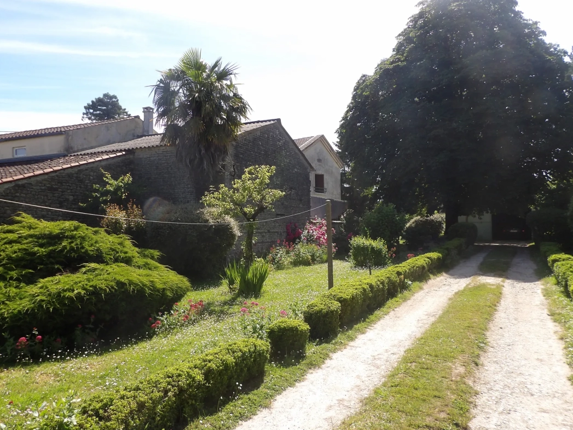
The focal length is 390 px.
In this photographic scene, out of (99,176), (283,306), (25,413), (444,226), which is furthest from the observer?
(444,226)

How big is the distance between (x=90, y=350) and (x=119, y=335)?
0.84 metres

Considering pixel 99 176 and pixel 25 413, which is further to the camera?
pixel 99 176

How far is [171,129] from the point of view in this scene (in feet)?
47.4

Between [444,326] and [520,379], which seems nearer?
[520,379]

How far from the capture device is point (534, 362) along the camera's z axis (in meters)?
6.24

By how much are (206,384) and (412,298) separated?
7972mm

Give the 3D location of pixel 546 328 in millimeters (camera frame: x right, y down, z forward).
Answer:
(5243, 2287, 8085)

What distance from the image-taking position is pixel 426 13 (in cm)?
2234

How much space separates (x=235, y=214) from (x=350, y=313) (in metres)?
4.86

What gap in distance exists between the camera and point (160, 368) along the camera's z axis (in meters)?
5.48

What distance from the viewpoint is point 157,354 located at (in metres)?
6.06

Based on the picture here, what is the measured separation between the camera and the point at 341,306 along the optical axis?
8016 millimetres

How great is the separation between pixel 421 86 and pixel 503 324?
15925 mm

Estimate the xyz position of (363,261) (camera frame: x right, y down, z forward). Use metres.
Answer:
(2.91, 1.77, 15.07)

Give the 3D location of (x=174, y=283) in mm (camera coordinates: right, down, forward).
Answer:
(-2397, 1460, 8339)

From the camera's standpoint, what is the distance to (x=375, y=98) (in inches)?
935

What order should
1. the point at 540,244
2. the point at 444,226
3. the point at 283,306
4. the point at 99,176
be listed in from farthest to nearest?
the point at 444,226 → the point at 540,244 → the point at 99,176 → the point at 283,306

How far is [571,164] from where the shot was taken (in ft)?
68.7

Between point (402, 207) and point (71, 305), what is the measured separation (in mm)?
20265

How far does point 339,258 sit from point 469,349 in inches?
528

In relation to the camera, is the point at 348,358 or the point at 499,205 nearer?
the point at 348,358

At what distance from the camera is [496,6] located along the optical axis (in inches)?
824
